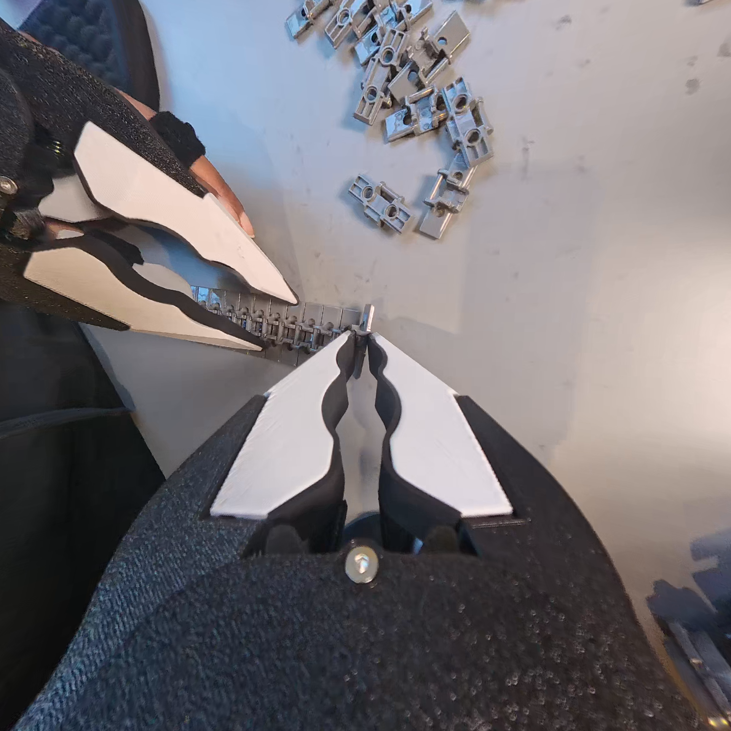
Q1. Pixel column 215, row 46 farther than pixel column 392, row 380 by?
A1. 8.4 cm

Q2. Pixel column 28, row 160 farther than pixel column 298, row 466 by?
A2. 3.9 cm

Q3. Pixel column 660, row 266 farther than pixel column 570, row 522 by?
A3. 5.8 cm

Q4. For this image, determine the depth of pixel column 640, row 398.
A4. 12.6 cm

Q5. How far is it from pixel column 570, row 522 over to pixel column 660, row 266?
A5. 11.7 cm

